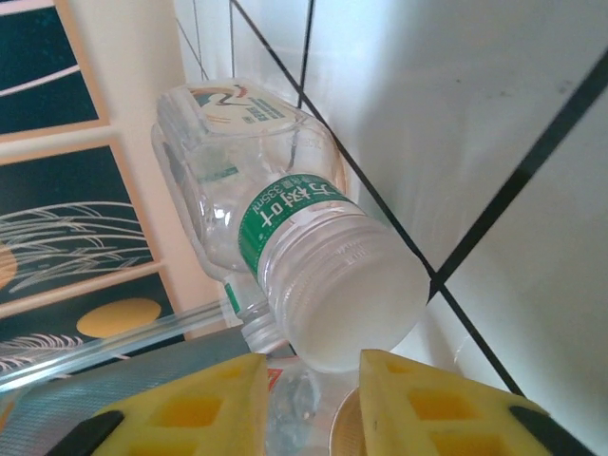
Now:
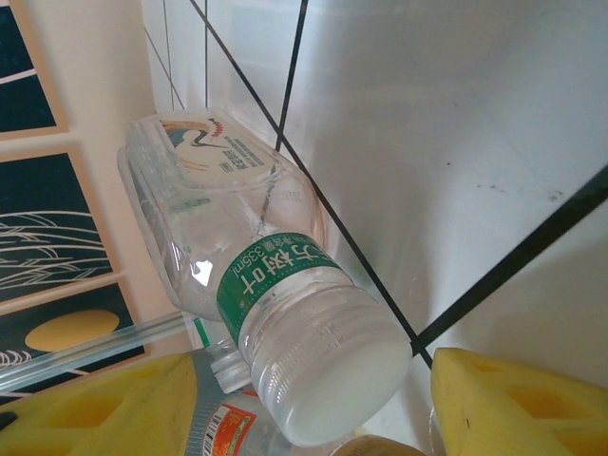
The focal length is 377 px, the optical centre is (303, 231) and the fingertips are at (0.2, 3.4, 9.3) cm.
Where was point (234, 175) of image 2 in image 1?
[255, 126]
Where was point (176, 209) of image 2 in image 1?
[203, 162]
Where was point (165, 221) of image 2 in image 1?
[191, 171]
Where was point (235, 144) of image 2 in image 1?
[257, 103]
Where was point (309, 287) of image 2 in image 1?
[323, 216]
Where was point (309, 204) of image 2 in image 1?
[329, 153]
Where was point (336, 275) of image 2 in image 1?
[350, 207]
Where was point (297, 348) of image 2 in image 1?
[309, 268]
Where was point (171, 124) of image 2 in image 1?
[198, 90]
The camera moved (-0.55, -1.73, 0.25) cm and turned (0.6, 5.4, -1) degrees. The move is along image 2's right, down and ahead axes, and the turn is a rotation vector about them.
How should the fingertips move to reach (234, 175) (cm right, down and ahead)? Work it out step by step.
Same point in image 1: (255, 126)
Lens distortion: small
With the camera's turn undone = (255, 126) rotated by (-0.6, -5.4, 1) degrees = (220, 127)
Parallax in y = 127 - 175 = -48 px
Pixels from centre = 127 - 231 = -104 px
Depth = (focal length * move down - pixels from centre * move ahead) / parallax = (377 * (-1.73) - (-104) * 0.25) / (-48) = (-652.21 - (-26)) / (-48) = -626.21 / (-48) = 13.0 cm
Right of the camera = (x - centre x) * depth / focal length = (234 - 303) * 13.0 / 377 = -2.4 cm
Down from the camera = (y - centre y) * depth / focal length = (175 - 231) * 13.0 / 377 = -1.9 cm
Offset = (right, down, depth) - fingertips = (-2.4, -1.9, 13.0) - (0.2, 3.4, 9.3) = (-2.6, -5.3, 3.7) cm
Between the fingers? no
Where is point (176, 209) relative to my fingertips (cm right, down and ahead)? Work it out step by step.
Same point in image 1: (203, 162)
Lens distortion: small
With the camera's turn undone = (203, 162) rotated by (-0.6, -5.4, 1) degrees = (165, 162)
Parallax in y = 162 - 209 = -47 px
Pixels from centre = 162 - 231 = -69 px
Depth = (focal length * move down - pixels from centre * move ahead) / parallax = (377 * (-1.73) - (-69) * 0.25) / (-47) = (-652.21 - (-17.25)) / (-47) = -634.96 / (-47) = 13.5 cm
Right of the camera = (x - centre x) * depth / focal length = (176 - 303) * 13.5 / 377 = -4.5 cm
Down from the camera = (y - centre y) * depth / focal length = (209 - 231) * 13.5 / 377 = -0.8 cm
Offset = (right, down, depth) - fingertips = (-4.5, -0.8, 13.5) - (0.2, 3.4, 9.3) = (-4.7, -4.2, 4.2) cm
Between the fingers? no
